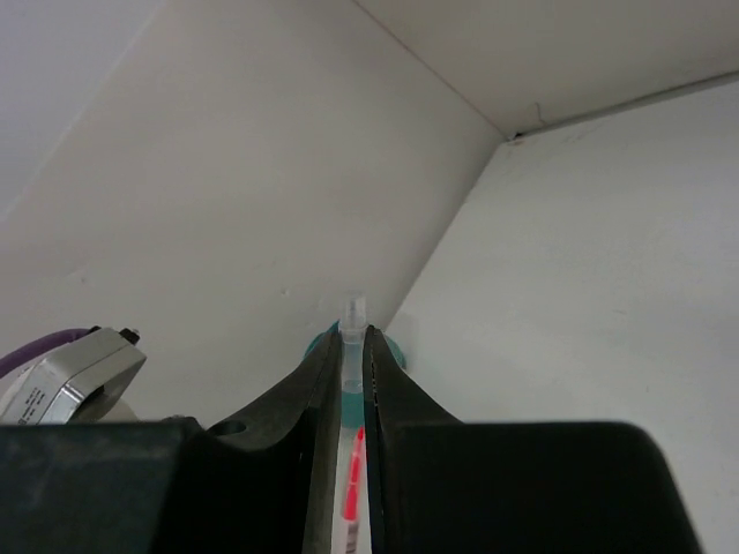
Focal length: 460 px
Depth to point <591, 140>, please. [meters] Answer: Around 0.598 meters.
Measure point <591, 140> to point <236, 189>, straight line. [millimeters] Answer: Around 513 millimeters.
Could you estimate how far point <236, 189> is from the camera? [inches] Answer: Around 27.6 inches.
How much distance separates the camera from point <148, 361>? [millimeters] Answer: Around 685 millimeters.
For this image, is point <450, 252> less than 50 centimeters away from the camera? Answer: No.
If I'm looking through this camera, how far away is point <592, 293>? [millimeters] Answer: Around 453 millimeters.
